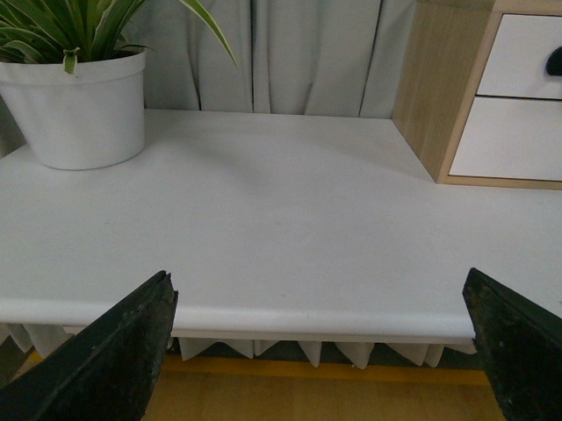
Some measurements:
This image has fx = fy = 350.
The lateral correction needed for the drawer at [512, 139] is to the right.
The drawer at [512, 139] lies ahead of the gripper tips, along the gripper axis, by 33 cm.
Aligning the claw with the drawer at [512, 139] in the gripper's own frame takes 27 cm to the right and 6 cm down.
